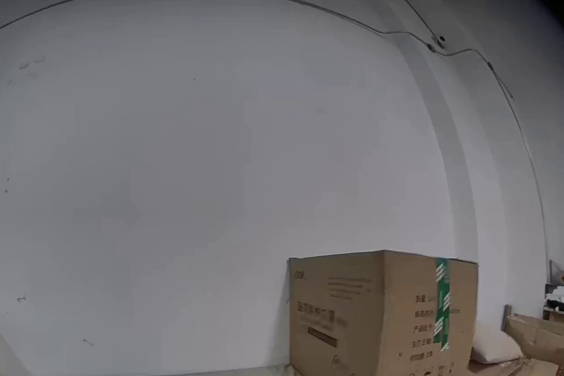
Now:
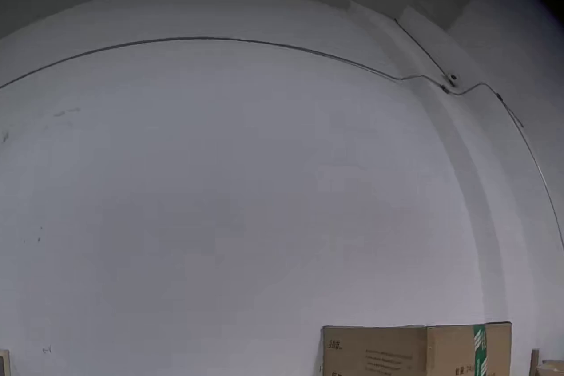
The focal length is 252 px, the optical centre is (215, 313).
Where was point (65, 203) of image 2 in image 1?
[31, 153]
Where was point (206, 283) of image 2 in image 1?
[172, 218]
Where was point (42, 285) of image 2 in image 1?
[13, 236]
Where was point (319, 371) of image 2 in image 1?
[286, 302]
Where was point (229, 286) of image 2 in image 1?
[195, 220]
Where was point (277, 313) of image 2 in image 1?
[243, 245]
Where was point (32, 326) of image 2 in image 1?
[6, 277]
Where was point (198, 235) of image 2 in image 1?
[164, 172]
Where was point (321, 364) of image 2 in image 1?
[288, 295]
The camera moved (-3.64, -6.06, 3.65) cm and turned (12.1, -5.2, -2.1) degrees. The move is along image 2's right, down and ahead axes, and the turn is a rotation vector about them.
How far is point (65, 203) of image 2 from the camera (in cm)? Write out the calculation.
In image 1: (31, 153)
Lens distortion: too large to triangulate
Estimated depth ≈ 103.2 cm
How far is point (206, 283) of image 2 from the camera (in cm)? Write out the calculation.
In image 1: (172, 218)
Lens distortion: too large to triangulate
Estimated depth ≈ 103.1 cm
